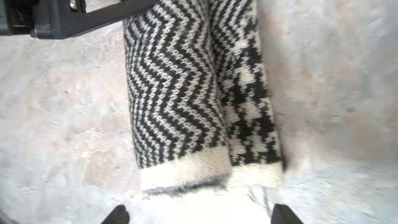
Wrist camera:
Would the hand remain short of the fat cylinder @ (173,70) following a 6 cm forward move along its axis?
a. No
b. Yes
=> b
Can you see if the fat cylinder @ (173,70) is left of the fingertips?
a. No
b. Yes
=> b
